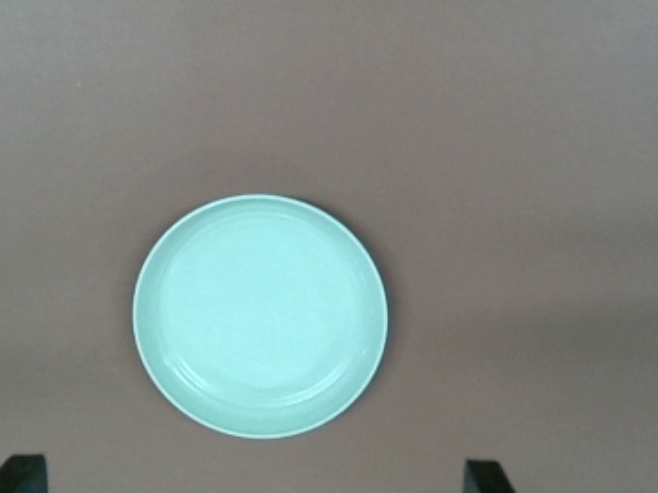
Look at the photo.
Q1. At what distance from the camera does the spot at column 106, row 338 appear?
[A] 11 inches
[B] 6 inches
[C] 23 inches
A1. [C] 23 inches

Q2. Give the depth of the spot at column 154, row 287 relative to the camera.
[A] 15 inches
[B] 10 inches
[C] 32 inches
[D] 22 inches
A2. [D] 22 inches

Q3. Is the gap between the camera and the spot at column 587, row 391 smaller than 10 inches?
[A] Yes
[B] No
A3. [B] No

